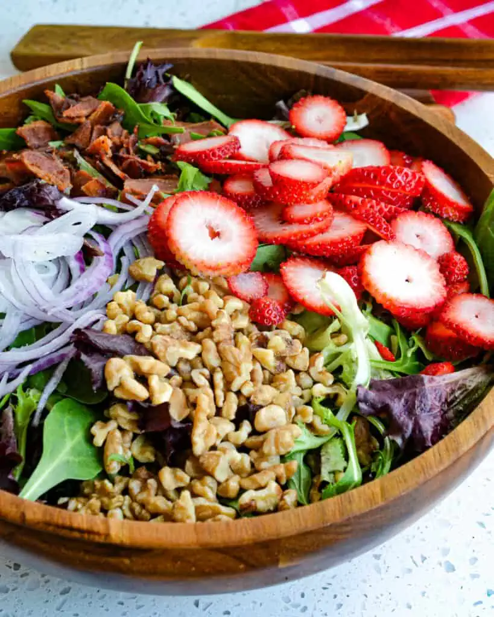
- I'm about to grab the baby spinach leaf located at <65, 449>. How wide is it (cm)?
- 3.0 cm
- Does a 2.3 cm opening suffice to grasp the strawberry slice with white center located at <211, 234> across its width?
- nope
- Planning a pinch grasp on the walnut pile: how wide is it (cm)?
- 11.3 cm
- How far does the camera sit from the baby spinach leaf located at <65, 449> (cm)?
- 51.6 cm
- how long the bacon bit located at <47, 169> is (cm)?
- 3.3 cm
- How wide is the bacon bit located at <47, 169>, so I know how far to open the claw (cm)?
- 1.5 cm
